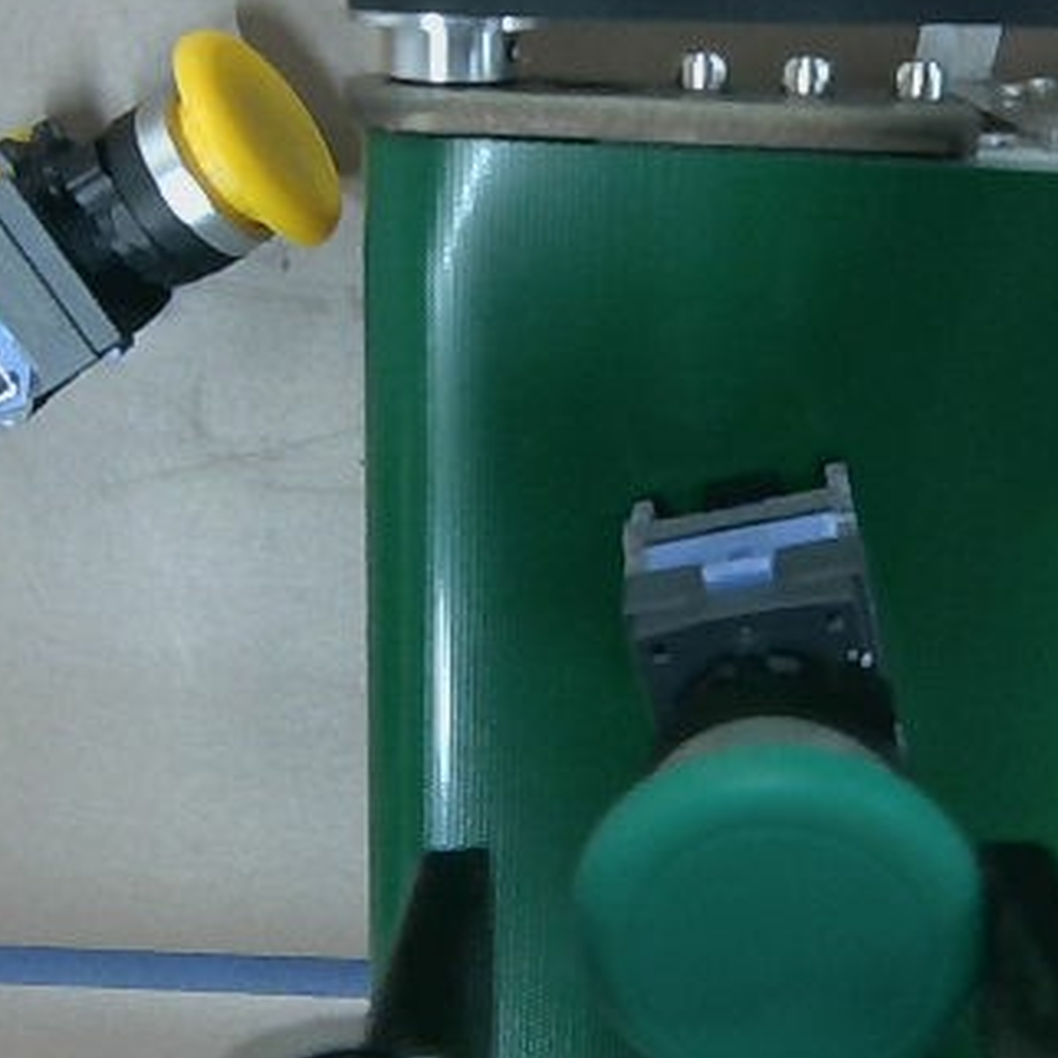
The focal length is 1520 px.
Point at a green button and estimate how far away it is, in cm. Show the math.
Location: (773, 895)
Opposite edges: (583, 923), (980, 923)
Apparent span = 980 - 583 = 397 px
Physical span ≈ 3.8 cm
Distance from the camera = focal length · physical span / apparent span = 1520 · 3.8 / 397 = 14.5 cm
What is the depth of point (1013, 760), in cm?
22.0
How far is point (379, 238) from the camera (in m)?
0.202
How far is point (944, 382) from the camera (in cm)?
20.3
